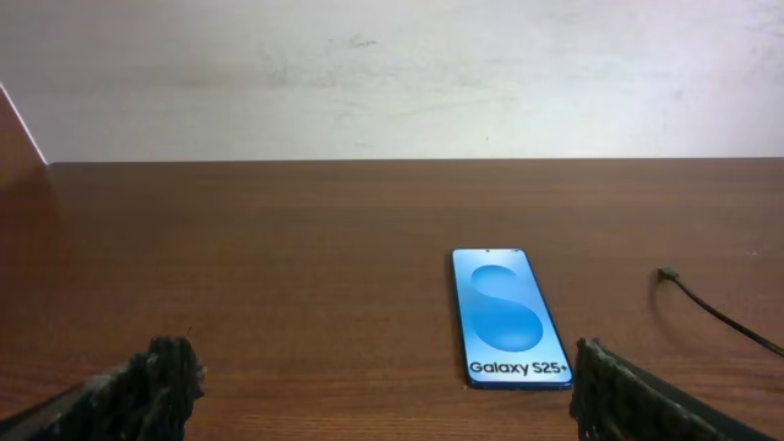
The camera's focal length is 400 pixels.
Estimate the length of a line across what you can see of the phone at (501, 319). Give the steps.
Real size ≈ 7.4 cm
Edges: (461, 325), (549, 314)
Size in the image = sqrt((549 - 461)^2 + (325 - 314)^2) = 89 px
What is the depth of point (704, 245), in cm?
41.9
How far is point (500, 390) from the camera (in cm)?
27.9
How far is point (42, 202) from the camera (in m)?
0.525
